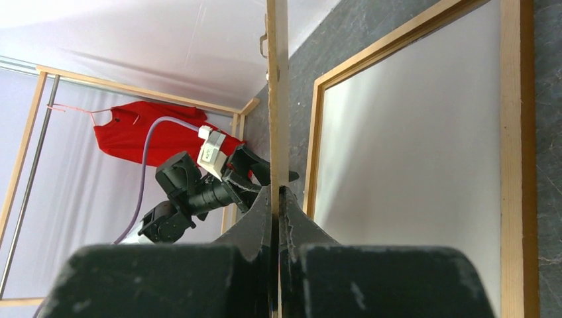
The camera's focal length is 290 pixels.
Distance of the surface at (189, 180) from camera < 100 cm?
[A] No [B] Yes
B

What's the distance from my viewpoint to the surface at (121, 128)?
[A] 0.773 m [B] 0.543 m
A

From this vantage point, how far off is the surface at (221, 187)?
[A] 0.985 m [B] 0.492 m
B

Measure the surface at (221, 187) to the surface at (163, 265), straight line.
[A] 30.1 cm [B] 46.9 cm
B

